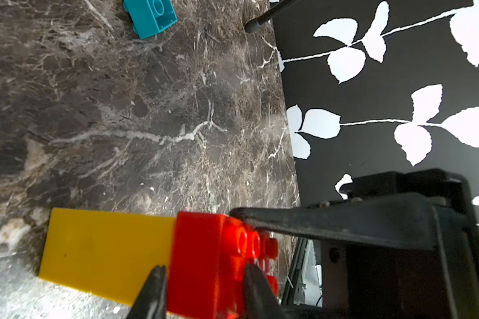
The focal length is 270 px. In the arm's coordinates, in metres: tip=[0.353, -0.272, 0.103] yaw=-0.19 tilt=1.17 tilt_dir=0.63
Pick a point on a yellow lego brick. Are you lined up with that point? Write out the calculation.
Yellow lego brick: at (104, 249)
Going straight down, the gripper lands at: (200, 276)
Gap right in the picture ≈ -0.006 m
Gap up in the picture ≈ 0.006 m
Picture right, in the arm's axes = (cos(yaw), sin(yaw)) = (cos(-0.19), sin(-0.19)) = (0.982, -0.189)
Picture up, in the arm's axes = (-sin(yaw), cos(yaw)) = (0.189, 0.982)
Move = gap right × picture right + gap up × picture up = -0.006 × (0.982, -0.189) + 0.006 × (0.189, 0.982) = (-0.005, 0.007) m
New position = tip + move = (0.353, -0.272) + (-0.005, 0.007) = (0.348, -0.265) m
Distance to move = √((-0.005)² + 0.007²) = 0.009 m
Lined up (within 0.02 m)? 0.009 < 0.02, so yes
